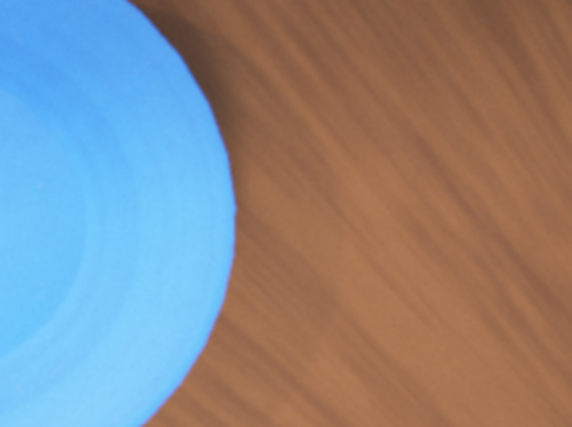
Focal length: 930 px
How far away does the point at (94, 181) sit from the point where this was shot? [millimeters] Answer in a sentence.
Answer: The camera is 216 millimetres from the point at (94, 181).
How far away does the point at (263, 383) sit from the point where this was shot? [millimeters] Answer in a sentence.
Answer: The camera is 268 millimetres from the point at (263, 383).
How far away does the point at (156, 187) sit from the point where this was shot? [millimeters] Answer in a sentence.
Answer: The camera is 215 millimetres from the point at (156, 187).
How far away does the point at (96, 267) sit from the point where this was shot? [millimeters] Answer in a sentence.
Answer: The camera is 226 millimetres from the point at (96, 267).
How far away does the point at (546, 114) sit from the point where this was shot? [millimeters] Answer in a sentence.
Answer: The camera is 260 millimetres from the point at (546, 114).
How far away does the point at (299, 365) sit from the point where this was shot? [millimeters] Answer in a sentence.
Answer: The camera is 270 millimetres from the point at (299, 365).
